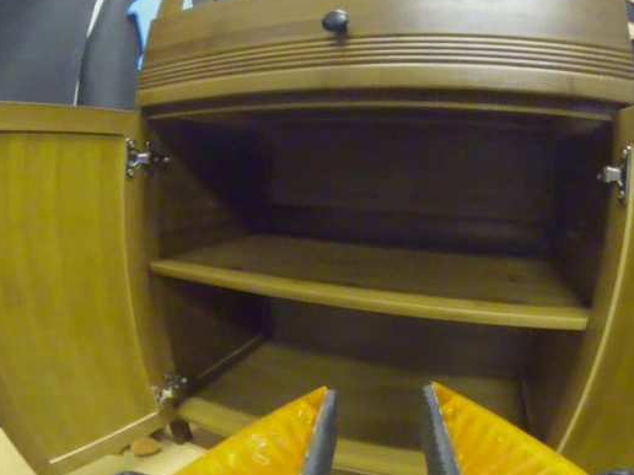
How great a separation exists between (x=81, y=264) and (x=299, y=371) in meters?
0.491

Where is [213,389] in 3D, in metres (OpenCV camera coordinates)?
(-0.201, 0.316, 0.664)

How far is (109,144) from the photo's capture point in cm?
42.6

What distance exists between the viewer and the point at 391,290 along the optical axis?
1.453ft

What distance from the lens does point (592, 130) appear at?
355mm

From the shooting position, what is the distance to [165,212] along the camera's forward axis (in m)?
0.533

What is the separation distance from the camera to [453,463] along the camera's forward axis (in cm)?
8.7

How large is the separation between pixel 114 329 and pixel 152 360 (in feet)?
0.323

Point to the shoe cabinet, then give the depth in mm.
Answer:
[388, 193], 697 mm

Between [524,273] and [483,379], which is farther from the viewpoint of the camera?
[483,379]

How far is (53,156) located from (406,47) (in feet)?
1.320

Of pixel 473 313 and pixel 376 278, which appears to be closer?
pixel 473 313

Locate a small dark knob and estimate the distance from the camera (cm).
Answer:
[336, 20], 33.0 cm

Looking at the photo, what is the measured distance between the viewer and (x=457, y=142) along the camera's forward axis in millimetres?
641

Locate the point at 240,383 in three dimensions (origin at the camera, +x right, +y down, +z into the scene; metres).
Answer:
(-0.154, 0.313, 0.694)

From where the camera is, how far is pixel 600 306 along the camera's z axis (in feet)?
0.999

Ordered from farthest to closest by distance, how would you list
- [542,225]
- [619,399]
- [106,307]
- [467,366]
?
[467,366], [542,225], [106,307], [619,399]

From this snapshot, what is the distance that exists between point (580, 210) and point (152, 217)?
562 mm

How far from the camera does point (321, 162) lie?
0.734 meters
